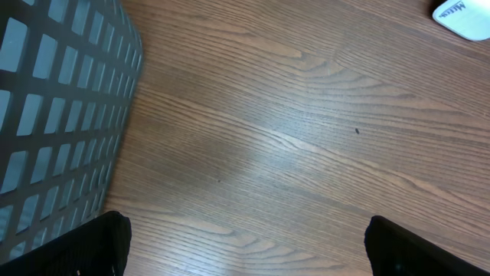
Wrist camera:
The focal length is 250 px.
To get my fingers lined up with the dark grid-walled basket seen at (72, 53), which way and how far do I move sideways? Answer in a sentence.
With respect to the gripper tips, the lateral displacement of the dark grid-walled basket seen at (72, 53) is 12.6 centimeters to the left.
How far is the dark grid-walled basket seen at (72, 53) beyond where the jaws currently end, along the gripper axis? Answer in a sentence.
The forward offset of the dark grid-walled basket seen at (72, 53) from the gripper's fingertips along the tool axis is 11.8 centimeters.
Say whether I should move up or down, in my camera's view, to point at the dark grid-walled basket seen at (72, 53). Answer in a sentence.
Pointing the TCP at the dark grid-walled basket seen at (72, 53) means moving it in the image up.
